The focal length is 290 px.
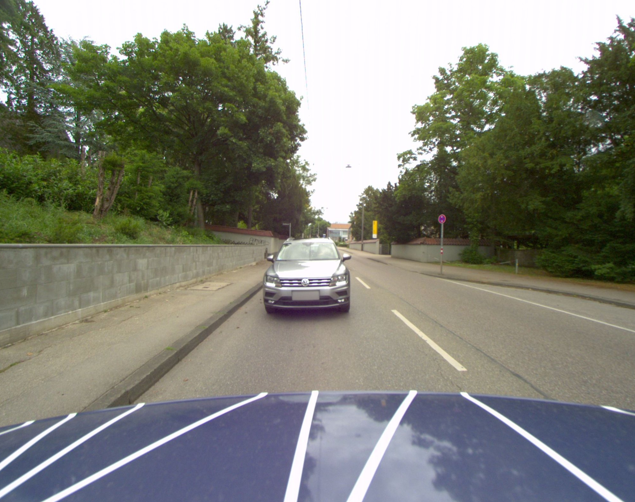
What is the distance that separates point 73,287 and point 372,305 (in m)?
6.03

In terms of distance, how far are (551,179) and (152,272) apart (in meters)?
17.1

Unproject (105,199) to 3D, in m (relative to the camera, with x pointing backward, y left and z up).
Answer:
(-9.68, 7.12, 1.73)

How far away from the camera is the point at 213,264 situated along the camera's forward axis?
11008 mm

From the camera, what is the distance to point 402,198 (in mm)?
24264

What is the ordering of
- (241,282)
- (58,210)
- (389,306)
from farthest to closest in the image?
(241,282), (58,210), (389,306)

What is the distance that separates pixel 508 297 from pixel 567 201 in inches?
317

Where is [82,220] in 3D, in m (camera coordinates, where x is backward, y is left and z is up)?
(-8.50, 6.93, 0.90)

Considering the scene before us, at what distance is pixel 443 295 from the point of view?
8892 millimetres

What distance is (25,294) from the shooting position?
3.88 m

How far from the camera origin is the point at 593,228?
13.4 metres

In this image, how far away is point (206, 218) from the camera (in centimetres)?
2426

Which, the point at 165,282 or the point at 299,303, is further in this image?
the point at 165,282

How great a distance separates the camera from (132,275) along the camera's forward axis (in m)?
6.13

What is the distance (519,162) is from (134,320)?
1552 centimetres

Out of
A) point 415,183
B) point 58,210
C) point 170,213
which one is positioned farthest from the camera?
point 415,183

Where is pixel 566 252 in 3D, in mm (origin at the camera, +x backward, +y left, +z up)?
(-13018, -11092, -55)

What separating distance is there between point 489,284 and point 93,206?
14.7 meters

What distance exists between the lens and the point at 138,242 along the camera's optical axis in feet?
28.3

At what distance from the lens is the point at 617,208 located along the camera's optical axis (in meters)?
11.9

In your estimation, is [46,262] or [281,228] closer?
[46,262]

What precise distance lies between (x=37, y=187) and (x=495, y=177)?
1672cm

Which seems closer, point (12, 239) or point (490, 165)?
point (12, 239)
